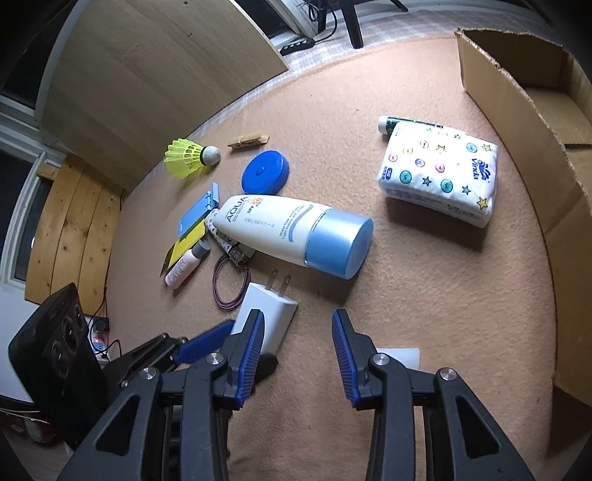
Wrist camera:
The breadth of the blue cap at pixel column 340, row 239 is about 4 centimeters.
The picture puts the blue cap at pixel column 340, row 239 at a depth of 13 centimeters.
